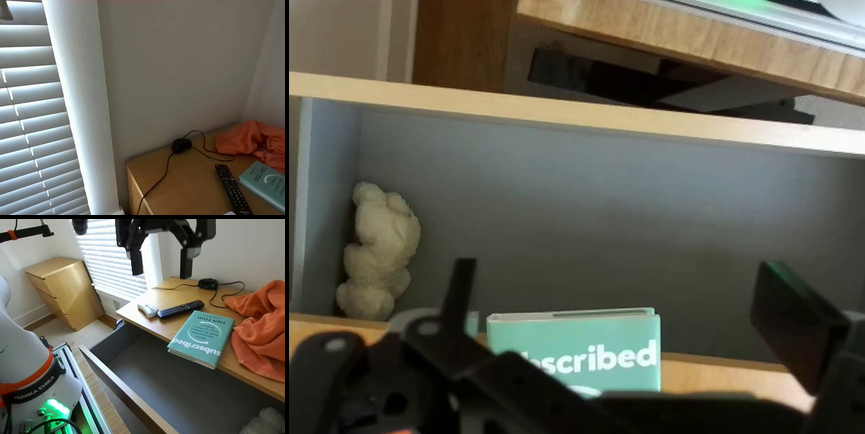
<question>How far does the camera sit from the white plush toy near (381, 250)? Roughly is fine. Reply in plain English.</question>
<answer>The range from the camera to the white plush toy near (381, 250) is 25 inches.</answer>
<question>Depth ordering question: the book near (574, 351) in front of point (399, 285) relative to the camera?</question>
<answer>Yes</answer>
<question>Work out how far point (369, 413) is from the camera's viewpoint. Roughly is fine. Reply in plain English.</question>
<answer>Point (369, 413) sits 4 inches from the camera.</answer>
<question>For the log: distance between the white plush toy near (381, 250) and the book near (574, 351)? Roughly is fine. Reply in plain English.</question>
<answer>The 3D distance between the white plush toy near (381, 250) and the book near (574, 351) comes to 12 inches.</answer>
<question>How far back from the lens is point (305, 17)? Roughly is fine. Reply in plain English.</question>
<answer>Relative to the camera, point (305, 17) sits at a depth of 27 inches.</answer>
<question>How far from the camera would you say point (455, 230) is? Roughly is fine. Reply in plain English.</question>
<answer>The distance between the lens and point (455, 230) is 28 inches.</answer>
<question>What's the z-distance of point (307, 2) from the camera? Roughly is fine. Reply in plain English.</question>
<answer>The camera is separated from point (307, 2) by 27 inches.</answer>
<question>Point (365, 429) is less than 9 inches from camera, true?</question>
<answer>Yes</answer>
